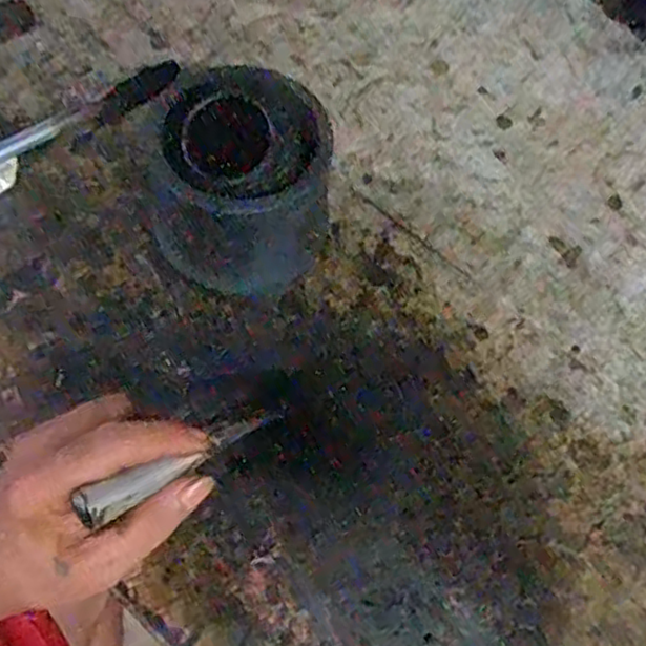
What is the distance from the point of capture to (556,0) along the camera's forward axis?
60.3cm

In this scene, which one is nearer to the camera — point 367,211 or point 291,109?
point 291,109

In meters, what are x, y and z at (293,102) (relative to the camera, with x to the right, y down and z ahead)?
(-0.017, -0.131, 0.436)

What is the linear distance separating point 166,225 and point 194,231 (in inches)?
0.73

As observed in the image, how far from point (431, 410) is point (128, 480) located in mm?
191

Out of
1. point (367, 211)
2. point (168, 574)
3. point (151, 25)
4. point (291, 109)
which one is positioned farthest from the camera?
point (151, 25)

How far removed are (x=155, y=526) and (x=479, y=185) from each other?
1.058 ft

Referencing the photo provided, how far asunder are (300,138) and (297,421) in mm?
176

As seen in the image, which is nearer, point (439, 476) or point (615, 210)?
point (439, 476)

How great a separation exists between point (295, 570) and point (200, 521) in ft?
0.196

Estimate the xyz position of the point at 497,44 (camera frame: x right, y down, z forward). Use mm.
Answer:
(137, -217, 573)

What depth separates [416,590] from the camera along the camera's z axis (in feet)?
1.292

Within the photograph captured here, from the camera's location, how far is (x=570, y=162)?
1.739 feet

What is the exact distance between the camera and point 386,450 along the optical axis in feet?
1.393

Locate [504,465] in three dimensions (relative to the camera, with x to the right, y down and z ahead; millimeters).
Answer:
(109, 86, 428)

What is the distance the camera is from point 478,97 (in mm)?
552

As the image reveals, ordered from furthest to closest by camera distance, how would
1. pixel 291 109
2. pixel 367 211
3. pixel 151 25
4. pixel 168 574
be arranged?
pixel 151 25, pixel 367 211, pixel 291 109, pixel 168 574

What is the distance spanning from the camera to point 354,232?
490 millimetres

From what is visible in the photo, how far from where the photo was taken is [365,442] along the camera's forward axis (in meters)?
0.424

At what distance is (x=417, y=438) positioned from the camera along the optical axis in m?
0.430

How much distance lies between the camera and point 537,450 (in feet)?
1.425

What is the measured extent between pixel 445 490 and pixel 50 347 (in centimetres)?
25.3
